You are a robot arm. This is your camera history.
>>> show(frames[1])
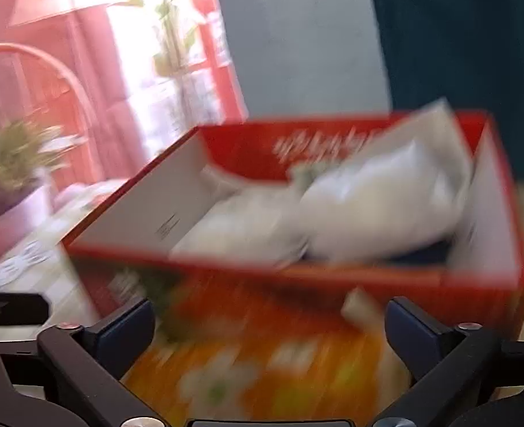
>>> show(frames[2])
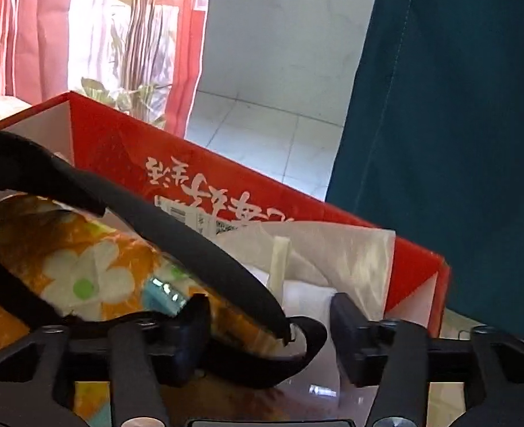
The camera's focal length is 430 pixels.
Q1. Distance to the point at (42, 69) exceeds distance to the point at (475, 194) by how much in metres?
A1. Approximately 0.294 meters.

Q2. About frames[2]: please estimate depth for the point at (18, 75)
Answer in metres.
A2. It's 0.591 meters away.

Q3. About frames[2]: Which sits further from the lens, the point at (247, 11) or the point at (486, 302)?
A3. the point at (247, 11)

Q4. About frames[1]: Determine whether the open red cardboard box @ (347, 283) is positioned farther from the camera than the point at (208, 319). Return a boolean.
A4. false

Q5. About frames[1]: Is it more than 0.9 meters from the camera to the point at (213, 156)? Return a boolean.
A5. false

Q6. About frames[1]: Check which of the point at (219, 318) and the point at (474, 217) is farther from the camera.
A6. The point at (474, 217), by depth.

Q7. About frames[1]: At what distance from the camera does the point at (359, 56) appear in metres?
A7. Approximately 1.958 meters.

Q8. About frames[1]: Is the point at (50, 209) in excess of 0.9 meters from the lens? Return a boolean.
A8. false

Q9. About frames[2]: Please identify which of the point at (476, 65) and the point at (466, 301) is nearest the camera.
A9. Should be the point at (476, 65).

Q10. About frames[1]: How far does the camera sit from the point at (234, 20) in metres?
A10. Close to 1.971 meters.

